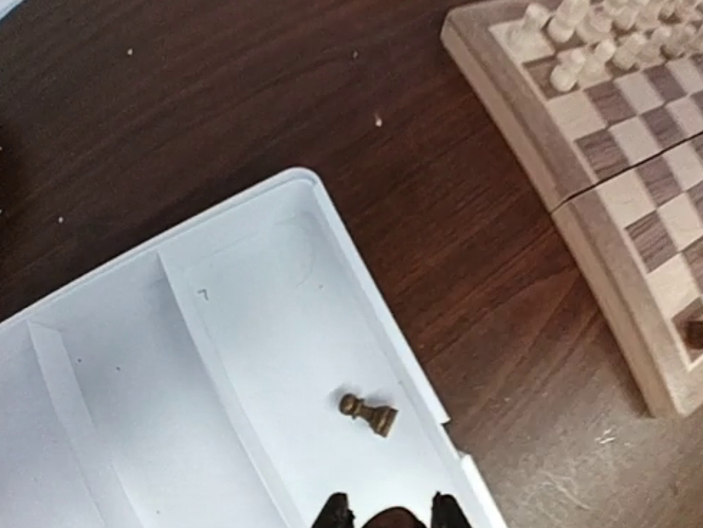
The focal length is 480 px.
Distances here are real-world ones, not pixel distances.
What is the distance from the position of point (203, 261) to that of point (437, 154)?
0.145 metres

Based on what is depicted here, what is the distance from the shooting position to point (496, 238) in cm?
26.4

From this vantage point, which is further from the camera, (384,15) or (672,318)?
(384,15)

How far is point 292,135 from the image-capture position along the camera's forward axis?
0.274 m

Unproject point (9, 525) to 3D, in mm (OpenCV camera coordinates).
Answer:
(-200, 148, 204)

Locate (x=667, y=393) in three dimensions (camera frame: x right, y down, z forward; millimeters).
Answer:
(173, 72, 221)

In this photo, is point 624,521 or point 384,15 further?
point 384,15

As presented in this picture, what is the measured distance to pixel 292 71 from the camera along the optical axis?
0.939 feet

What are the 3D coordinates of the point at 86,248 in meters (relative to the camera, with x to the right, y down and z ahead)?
(-0.153, -0.009, 0.252)

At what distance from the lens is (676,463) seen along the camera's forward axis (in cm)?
23.2

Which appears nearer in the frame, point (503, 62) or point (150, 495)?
point (150, 495)

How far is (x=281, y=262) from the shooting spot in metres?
0.250

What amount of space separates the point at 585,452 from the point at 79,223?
318mm

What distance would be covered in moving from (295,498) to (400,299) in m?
0.116

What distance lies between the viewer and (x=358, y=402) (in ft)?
0.741

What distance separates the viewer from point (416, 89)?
0.940 ft

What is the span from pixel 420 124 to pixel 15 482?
0.319 metres

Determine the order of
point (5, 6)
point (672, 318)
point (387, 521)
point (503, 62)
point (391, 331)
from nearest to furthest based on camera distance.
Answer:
point (387, 521), point (391, 331), point (672, 318), point (503, 62), point (5, 6)

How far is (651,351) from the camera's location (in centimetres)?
22.5

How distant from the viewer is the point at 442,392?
0.241 m

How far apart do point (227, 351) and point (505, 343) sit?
0.146m

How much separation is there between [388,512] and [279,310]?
16.2 cm

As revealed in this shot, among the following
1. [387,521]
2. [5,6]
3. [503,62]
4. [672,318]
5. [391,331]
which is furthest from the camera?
[5,6]
